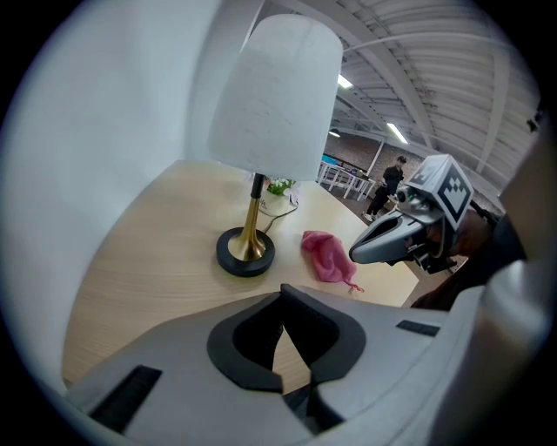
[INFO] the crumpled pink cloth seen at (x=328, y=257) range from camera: 29.8 cm
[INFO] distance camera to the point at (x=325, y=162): 339.0 cm
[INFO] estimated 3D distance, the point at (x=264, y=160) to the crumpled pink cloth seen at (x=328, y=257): 26.6 cm
